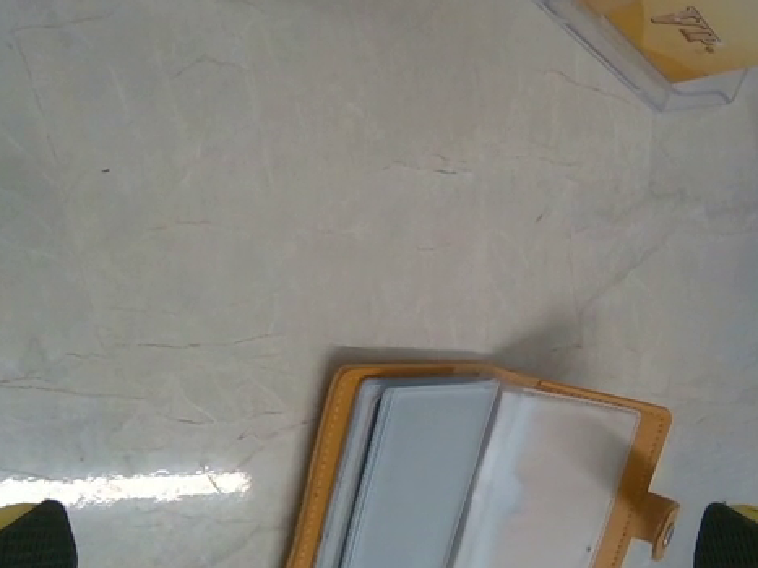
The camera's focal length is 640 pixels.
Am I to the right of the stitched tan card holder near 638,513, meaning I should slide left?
no

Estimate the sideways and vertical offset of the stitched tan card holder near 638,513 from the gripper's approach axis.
10.9 cm to the right / 12.6 cm down

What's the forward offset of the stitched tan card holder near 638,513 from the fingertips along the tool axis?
approx. 13.1 cm

